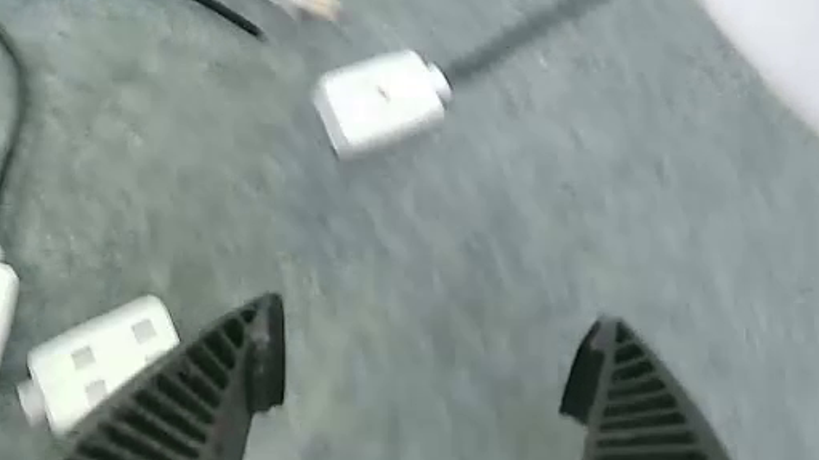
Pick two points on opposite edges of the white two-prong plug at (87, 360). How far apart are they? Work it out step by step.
Physical size ≈ 5.8 cm
Opposite edges: (24, 410), (161, 302)
Apparent size = √((161 - 24)² + (410 - 302)²) = 174 px
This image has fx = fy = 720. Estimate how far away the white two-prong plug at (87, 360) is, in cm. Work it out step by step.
Depth = focal length · physical size / apparent size = 720 · 5.8 / 174 = 24.0 cm
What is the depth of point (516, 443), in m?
0.31
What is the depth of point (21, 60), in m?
0.28
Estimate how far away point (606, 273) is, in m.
0.34
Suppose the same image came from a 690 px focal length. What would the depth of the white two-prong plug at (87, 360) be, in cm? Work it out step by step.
Depth = focal length · physical size / apparent size = 690 · 5.8 / 174 = 23.0 cm
